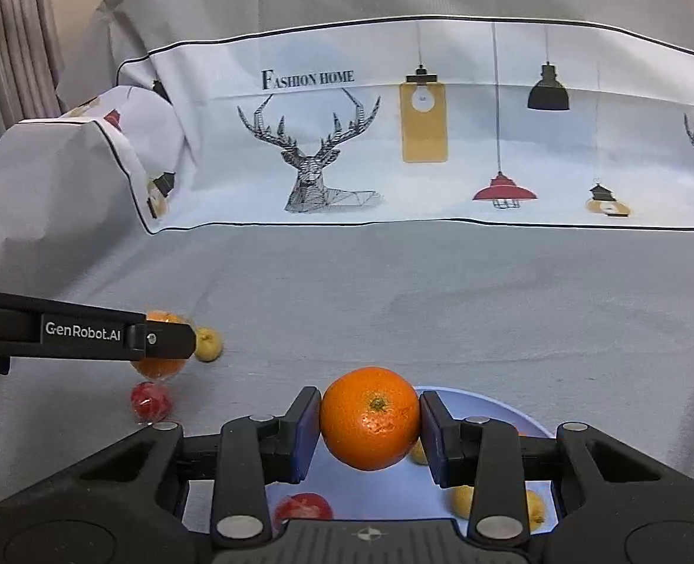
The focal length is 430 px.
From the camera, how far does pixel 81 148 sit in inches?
17.00

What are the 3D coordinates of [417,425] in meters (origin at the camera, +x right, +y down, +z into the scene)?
(0.022, 0.045, 0.134)

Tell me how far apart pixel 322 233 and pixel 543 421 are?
1.034ft

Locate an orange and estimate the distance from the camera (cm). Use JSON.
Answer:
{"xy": [371, 417], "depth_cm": 13.0}

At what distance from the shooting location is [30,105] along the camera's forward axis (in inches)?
30.39

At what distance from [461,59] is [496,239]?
0.812ft

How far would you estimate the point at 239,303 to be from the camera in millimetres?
413

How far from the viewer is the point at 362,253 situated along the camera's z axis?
0.460 meters

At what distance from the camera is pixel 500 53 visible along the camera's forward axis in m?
0.492

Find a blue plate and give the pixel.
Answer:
[484,406]

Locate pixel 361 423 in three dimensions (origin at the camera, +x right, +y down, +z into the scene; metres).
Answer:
(0.004, 0.043, 0.130)

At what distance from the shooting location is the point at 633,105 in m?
0.468

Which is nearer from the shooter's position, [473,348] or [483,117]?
[473,348]

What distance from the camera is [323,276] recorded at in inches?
17.14

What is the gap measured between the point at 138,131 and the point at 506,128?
19.18 inches

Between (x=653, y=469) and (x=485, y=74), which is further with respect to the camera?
(x=485, y=74)

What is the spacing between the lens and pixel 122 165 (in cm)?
49.1

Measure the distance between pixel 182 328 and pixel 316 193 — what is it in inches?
14.97

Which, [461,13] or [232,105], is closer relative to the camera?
[461,13]
